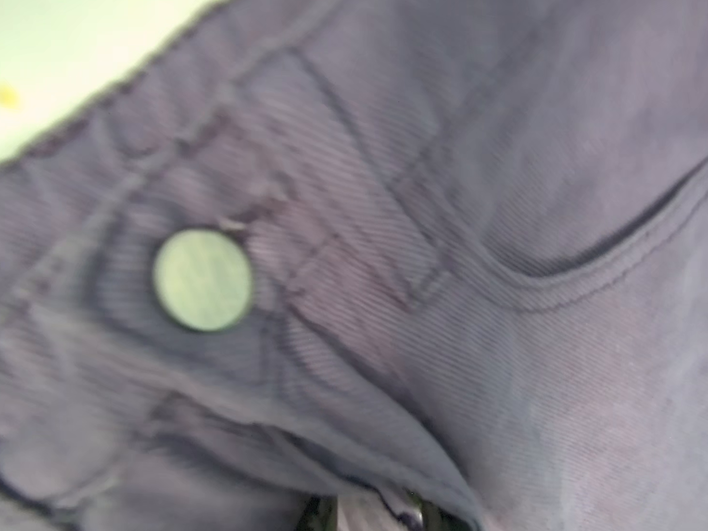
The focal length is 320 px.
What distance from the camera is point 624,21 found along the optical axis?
0.087 metres

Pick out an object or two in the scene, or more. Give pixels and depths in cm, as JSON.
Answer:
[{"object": "pocket slit", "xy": [628, 233], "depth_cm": 8.8}, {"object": "pale button", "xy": [202, 280], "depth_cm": 8.3}]

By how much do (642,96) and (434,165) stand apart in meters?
0.062

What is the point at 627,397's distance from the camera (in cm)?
9.1

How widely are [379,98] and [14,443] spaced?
4.75 inches

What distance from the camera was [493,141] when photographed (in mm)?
87

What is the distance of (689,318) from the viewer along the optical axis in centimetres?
9.2

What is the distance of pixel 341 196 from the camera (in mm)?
82

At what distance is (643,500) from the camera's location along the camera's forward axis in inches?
3.75

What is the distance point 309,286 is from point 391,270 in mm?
22

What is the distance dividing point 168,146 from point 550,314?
0.105 metres

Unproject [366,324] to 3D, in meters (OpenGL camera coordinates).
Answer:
(0.003, -0.015, -0.085)

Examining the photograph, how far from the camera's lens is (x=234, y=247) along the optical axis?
0.273 feet

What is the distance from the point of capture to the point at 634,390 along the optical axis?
0.092 metres

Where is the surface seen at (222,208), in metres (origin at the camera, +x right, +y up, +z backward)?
(-0.031, 0.012, -0.083)
